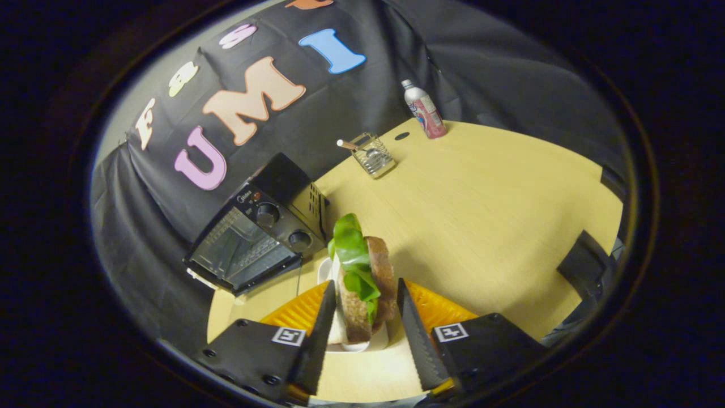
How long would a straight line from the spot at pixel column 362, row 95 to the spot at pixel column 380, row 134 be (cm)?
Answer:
About 20.1 cm.
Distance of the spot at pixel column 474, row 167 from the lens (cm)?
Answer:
About 27.6 cm.
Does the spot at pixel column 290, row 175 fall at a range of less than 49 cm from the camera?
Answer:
Yes.
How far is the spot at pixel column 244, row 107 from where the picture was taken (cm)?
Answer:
About 48.3 cm.
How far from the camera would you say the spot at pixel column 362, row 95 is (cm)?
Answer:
About 58.0 cm.
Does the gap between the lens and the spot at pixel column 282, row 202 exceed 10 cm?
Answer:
Yes.
